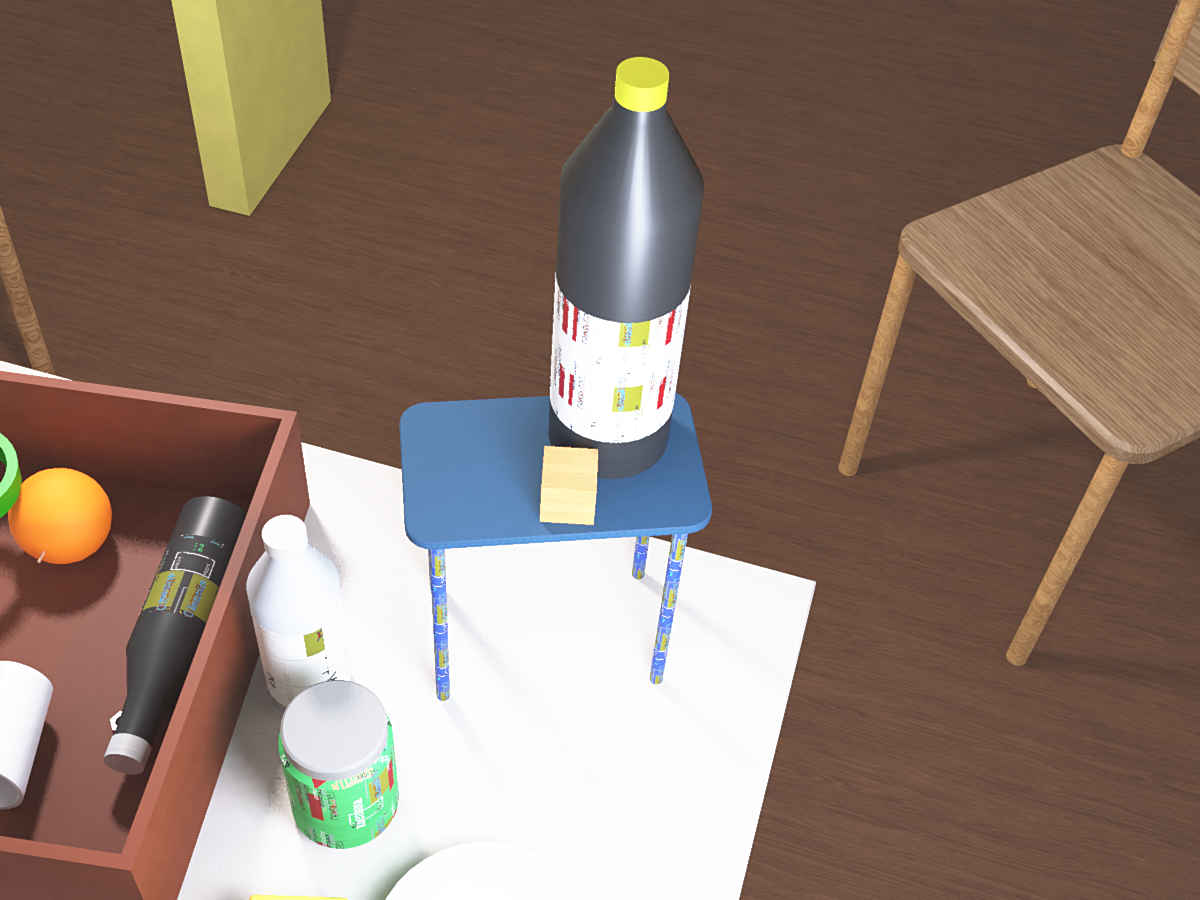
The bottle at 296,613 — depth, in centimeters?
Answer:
104.2
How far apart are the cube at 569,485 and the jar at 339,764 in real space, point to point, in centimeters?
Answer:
24.6
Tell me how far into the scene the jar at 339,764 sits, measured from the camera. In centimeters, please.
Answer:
99.7
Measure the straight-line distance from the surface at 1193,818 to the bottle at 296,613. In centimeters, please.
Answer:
131.8
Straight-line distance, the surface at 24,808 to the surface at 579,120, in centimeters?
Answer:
190.0
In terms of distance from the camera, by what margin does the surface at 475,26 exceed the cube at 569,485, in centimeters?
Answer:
191.3
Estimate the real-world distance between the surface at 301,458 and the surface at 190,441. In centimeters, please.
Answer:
9.3
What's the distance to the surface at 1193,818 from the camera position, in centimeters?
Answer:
186.4
